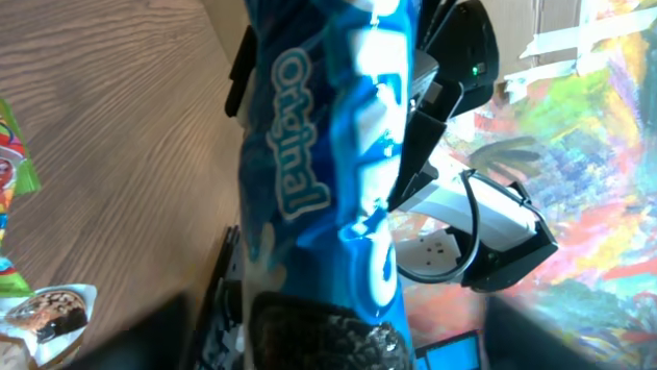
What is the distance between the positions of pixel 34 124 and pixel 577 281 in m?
1.761

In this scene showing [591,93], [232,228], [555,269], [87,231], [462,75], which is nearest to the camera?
[462,75]

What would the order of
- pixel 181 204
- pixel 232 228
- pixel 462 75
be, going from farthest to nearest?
pixel 232 228 → pixel 181 204 → pixel 462 75

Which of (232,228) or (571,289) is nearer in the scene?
(232,228)

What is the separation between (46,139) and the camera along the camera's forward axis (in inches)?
12.42

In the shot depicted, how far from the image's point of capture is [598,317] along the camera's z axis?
60.85 inches

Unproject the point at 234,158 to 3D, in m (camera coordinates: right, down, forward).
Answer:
(-0.202, -0.056, 0.733)

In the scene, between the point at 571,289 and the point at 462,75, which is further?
the point at 571,289

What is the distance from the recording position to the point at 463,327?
5.056ft

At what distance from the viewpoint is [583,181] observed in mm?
1102

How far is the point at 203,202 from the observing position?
56.3 centimetres

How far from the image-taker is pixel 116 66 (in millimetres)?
435

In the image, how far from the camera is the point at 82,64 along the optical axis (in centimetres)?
38.0

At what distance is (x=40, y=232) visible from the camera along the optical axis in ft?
0.949

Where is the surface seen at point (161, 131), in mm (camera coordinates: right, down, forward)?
(-245, -78, 498)

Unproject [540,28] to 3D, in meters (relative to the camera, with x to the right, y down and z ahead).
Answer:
(0.522, -0.384, 0.820)

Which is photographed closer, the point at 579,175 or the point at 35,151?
the point at 35,151

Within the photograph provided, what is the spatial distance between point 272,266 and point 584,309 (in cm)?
192.2

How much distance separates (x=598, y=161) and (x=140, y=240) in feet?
4.161

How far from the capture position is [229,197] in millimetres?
658

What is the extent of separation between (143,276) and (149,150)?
0.169 meters

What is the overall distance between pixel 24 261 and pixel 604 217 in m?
1.539

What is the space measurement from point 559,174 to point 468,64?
1.094 meters
